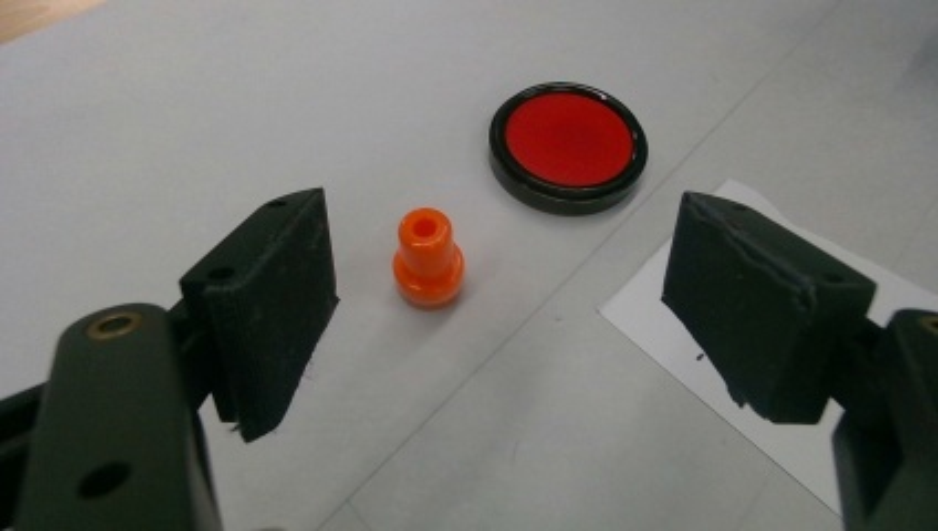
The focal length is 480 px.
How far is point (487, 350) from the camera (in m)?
0.172
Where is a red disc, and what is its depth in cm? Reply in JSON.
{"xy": [567, 136], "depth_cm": 20.9}
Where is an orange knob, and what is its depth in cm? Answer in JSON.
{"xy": [428, 259], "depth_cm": 15.8}
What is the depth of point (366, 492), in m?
0.148
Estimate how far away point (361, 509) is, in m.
0.145
